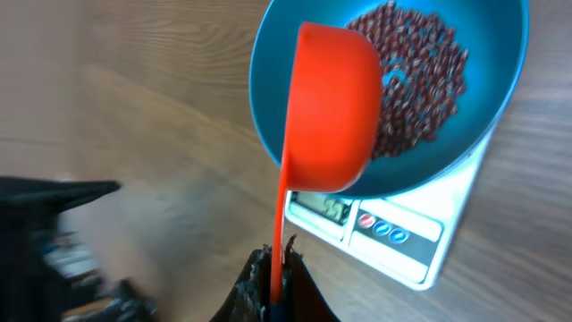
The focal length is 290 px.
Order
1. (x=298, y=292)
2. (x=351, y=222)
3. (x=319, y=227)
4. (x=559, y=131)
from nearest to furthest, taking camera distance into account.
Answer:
1. (x=298, y=292)
2. (x=559, y=131)
3. (x=351, y=222)
4. (x=319, y=227)

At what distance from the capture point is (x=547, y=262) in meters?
0.194

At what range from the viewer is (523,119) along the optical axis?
7.98 inches

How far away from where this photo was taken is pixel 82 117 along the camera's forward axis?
73.1cm

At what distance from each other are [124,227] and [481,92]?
0.620m

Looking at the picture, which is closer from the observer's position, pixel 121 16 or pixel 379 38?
pixel 379 38

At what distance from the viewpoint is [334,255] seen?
29.1 cm

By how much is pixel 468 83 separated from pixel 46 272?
1.131 feet

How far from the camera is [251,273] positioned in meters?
0.074

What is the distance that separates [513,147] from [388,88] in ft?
0.322

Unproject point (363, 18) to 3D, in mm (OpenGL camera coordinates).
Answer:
(62, 111, -226)

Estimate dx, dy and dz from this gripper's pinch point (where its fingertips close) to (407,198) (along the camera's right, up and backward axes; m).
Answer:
(0.098, 0.005, -0.133)

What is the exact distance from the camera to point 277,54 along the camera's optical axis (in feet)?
0.758

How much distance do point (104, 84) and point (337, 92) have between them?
0.721 metres

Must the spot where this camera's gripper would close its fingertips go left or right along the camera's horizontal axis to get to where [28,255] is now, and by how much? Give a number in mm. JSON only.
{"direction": "left", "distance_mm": 201}

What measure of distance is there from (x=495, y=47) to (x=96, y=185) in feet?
0.978

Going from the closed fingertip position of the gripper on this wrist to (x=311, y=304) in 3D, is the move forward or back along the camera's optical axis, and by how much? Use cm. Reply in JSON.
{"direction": "back", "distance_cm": 3.5}

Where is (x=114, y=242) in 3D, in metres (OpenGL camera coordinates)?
(-0.353, -0.174, -0.602)

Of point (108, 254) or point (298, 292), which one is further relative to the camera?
point (108, 254)

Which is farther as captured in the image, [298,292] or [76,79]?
[76,79]

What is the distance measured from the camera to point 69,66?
719 mm

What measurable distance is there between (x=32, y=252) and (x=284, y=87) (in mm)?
242

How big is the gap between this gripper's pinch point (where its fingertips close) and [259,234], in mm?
266

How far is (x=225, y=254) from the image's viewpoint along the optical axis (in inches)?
15.36

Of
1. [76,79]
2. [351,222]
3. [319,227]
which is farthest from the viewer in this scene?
[76,79]

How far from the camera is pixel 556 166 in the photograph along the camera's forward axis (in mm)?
192

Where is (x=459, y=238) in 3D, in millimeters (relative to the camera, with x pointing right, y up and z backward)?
(138, -61, -225)
